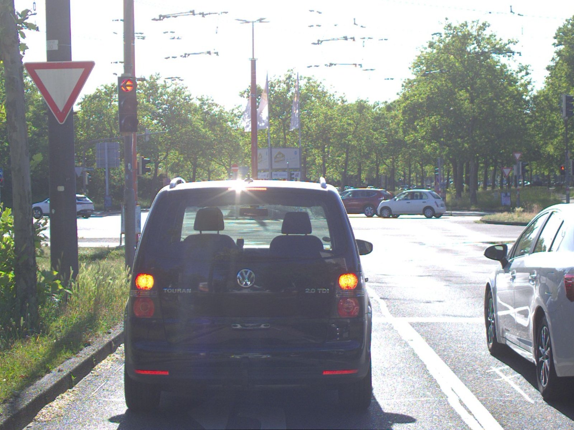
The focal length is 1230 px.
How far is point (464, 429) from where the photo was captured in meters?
8.15

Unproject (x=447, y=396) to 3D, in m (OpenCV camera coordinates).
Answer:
(1.21, 1.36, 9.29)

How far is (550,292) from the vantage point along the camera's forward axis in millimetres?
9097

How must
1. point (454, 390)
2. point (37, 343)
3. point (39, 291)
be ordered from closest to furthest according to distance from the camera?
point (454, 390) → point (37, 343) → point (39, 291)

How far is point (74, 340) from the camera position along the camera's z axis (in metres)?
11.3

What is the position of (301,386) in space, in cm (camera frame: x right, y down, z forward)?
(9, 111, 800)

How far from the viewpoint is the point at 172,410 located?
823 centimetres

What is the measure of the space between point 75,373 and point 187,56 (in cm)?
2430

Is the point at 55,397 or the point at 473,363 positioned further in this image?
the point at 473,363

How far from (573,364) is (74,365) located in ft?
13.4

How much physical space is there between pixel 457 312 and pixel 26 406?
874 centimetres

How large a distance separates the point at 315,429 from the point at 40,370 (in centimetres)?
264

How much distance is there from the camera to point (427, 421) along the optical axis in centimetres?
836

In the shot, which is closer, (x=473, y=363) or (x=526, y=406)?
(x=526, y=406)

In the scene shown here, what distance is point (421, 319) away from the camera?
15.1m

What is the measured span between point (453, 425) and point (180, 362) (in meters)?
1.85

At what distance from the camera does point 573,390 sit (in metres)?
8.49

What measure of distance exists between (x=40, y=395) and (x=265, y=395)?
5.18 ft

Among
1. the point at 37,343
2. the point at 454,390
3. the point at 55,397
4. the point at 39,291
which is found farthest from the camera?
the point at 39,291

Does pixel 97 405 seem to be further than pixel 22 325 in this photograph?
No

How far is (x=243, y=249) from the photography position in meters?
9.87

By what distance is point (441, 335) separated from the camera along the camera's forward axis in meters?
13.4

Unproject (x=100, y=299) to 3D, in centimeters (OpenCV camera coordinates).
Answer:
(-213, 96, 1404)
